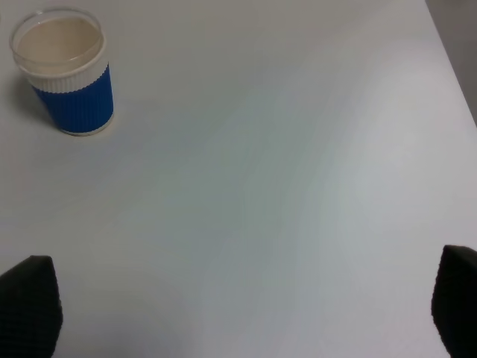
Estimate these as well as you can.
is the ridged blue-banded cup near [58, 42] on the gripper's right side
No.

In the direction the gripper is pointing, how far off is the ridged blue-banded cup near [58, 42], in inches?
11.9 in from the fingertips.

